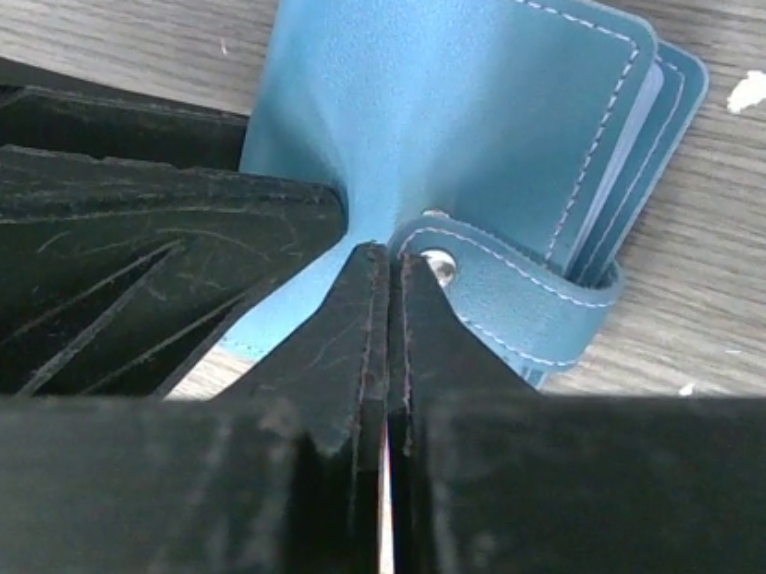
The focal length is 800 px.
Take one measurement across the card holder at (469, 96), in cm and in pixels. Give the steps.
Actual span ≈ 7.9 cm
Edge pixels: (251, 117), (636, 211)
Apparent span = √((636 − 251)² + (211 − 117)²) = 396 px
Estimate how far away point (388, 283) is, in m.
0.13
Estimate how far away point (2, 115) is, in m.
0.14
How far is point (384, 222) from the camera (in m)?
0.16
